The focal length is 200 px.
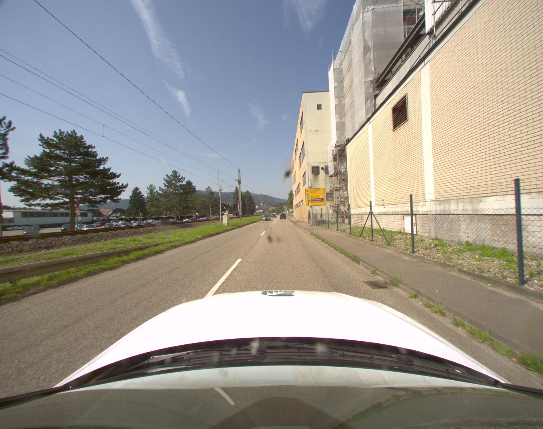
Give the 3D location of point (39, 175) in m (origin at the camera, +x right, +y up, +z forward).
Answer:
(-26.56, 4.22, 22.89)

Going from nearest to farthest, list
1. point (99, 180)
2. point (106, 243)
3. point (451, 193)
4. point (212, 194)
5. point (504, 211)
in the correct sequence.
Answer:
point (504, 211), point (451, 193), point (106, 243), point (99, 180), point (212, 194)

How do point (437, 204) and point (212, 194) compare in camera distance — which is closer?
point (437, 204)

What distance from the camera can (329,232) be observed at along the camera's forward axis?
48.8 feet

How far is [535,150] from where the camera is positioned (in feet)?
15.2

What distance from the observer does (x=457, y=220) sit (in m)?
6.88

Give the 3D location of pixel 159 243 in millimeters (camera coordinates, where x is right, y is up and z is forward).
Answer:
(-6500, -1646, 11389)

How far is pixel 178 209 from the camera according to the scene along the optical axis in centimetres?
4698

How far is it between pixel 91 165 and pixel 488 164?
3383cm

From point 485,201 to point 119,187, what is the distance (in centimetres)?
3642

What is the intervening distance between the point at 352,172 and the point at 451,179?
9.92 m

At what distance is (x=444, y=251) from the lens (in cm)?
626

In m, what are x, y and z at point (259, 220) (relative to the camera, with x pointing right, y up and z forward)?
(-3.88, -1.64, 49.66)

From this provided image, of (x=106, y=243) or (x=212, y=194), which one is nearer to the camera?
(x=106, y=243)

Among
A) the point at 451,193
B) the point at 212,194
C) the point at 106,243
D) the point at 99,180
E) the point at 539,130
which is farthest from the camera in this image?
the point at 212,194

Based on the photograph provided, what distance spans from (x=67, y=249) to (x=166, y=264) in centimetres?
534

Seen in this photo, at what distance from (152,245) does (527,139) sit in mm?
14195

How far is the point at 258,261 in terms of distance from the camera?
681 centimetres

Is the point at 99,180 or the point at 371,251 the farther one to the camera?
the point at 99,180

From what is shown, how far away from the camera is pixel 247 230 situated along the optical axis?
67.1 feet

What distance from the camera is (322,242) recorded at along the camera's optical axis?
11.1 meters

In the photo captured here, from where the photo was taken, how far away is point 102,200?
29.0m

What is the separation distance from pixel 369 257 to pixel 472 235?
10.6 ft
